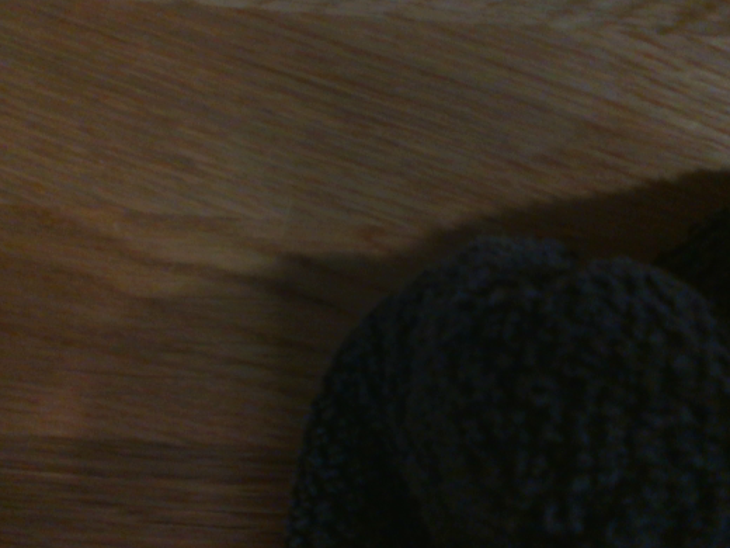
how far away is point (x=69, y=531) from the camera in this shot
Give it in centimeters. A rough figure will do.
about 19 centimetres

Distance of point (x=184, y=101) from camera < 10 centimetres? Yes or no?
no

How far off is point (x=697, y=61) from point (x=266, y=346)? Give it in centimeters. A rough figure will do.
about 12 centimetres

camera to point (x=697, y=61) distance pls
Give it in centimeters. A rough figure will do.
about 21 centimetres

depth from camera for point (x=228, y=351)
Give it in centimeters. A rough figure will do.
about 19 centimetres

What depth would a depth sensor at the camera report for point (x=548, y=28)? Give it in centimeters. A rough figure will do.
about 21 centimetres

